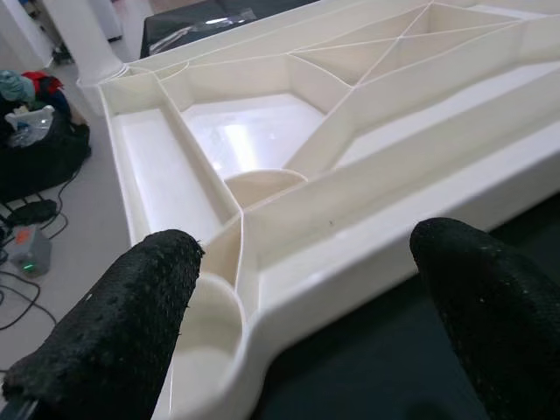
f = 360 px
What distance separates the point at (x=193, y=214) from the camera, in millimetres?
186 millimetres.
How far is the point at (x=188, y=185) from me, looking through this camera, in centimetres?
21 centimetres.
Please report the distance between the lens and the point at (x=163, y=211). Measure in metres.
0.19 metres.
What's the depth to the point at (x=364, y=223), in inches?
7 inches.
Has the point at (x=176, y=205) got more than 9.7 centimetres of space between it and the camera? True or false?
True.
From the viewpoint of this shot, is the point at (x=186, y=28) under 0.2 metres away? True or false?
False.
